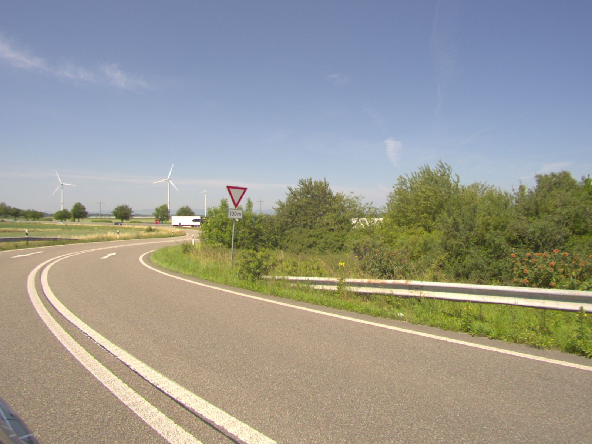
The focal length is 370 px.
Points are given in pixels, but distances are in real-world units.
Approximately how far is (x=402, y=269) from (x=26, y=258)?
19355 mm

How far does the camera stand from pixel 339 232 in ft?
129

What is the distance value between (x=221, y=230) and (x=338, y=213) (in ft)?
41.2

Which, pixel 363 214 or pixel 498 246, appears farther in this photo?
pixel 363 214

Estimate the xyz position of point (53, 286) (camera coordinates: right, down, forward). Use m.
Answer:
(-6.50, 1.69, 9.79)

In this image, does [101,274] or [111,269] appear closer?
[101,274]

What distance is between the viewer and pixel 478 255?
15.8 metres

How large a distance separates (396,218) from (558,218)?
68.1ft

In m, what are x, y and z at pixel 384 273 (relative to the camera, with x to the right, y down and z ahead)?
(2.76, 1.56, 11.61)

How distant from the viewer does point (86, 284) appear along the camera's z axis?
10344mm

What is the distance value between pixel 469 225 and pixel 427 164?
72.4ft

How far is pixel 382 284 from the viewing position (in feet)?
33.5

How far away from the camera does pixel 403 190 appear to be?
36.1 m

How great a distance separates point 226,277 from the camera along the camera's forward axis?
1130 cm

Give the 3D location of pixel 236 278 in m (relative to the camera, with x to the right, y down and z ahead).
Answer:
(-1.78, 1.62, 10.99)

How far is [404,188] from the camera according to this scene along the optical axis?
37002 mm

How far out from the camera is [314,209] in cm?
4119

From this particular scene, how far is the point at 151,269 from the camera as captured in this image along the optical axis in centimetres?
1536

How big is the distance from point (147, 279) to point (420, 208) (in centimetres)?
2785

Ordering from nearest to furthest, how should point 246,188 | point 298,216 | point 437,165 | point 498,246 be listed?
point 246,188 → point 498,246 → point 437,165 → point 298,216

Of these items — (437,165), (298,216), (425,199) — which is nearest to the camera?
(425,199)

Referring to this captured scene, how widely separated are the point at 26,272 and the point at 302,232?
28.2 m

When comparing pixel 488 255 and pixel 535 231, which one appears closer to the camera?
pixel 535 231
